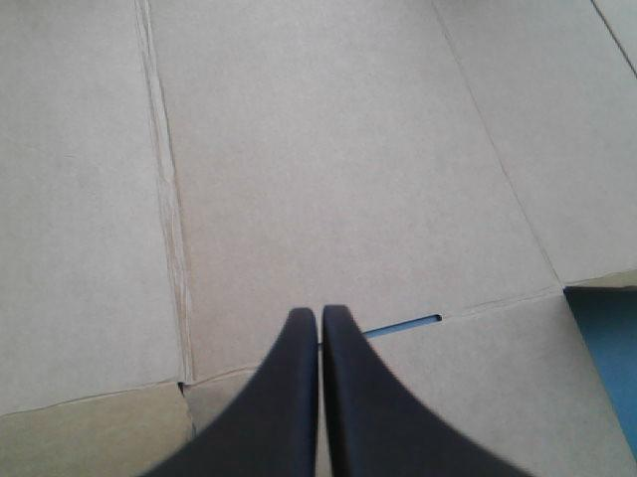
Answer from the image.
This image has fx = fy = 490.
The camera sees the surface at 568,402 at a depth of 8.3 inches.
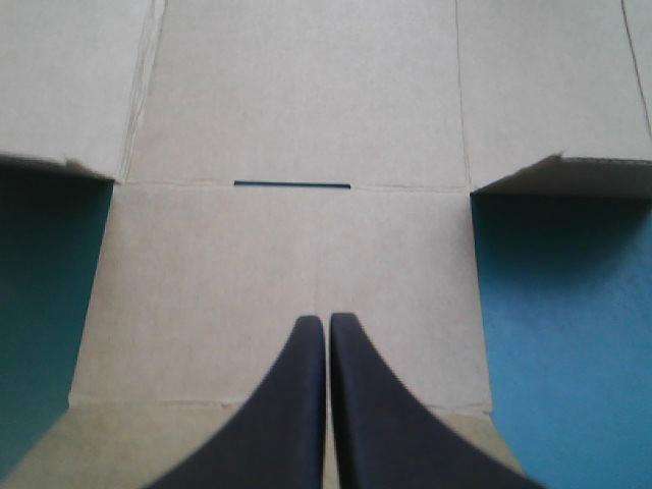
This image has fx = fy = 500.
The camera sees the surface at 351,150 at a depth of 10.1 inches.
